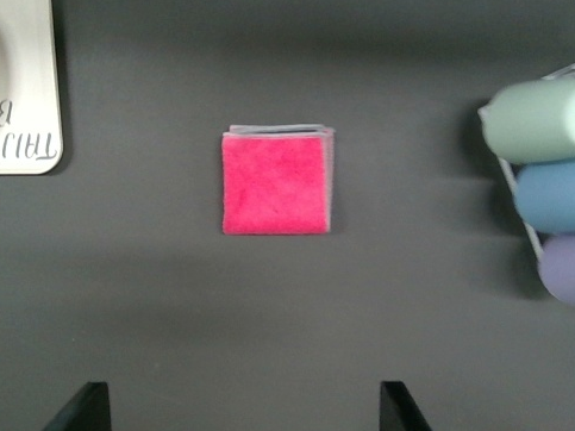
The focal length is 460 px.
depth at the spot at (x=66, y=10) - 51.7cm.
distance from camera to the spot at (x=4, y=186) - 54.5cm.
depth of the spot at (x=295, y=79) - 51.8cm.
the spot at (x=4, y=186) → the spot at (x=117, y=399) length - 30.2cm.
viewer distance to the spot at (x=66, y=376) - 57.2cm.
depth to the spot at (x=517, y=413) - 56.1cm.
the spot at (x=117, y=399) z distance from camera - 57.4cm.
